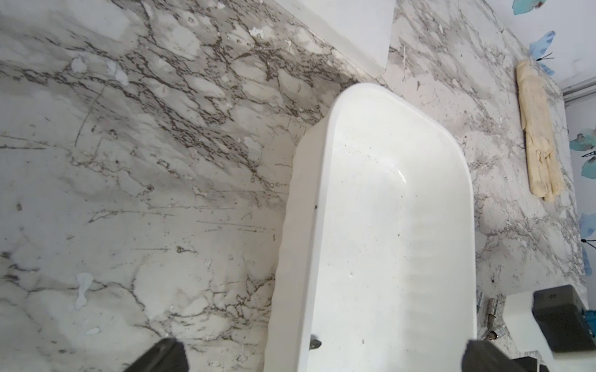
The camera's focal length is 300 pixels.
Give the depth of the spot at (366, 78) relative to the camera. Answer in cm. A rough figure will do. Approximately 30 centimetres
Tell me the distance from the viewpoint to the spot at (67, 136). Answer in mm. Approximately 166 millimetres
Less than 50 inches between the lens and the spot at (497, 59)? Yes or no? Yes
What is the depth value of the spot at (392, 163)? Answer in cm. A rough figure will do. Approximately 28 centimetres
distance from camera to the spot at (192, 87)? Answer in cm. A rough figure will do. Approximately 20 centimetres
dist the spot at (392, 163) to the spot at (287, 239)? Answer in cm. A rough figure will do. Approximately 14 centimetres
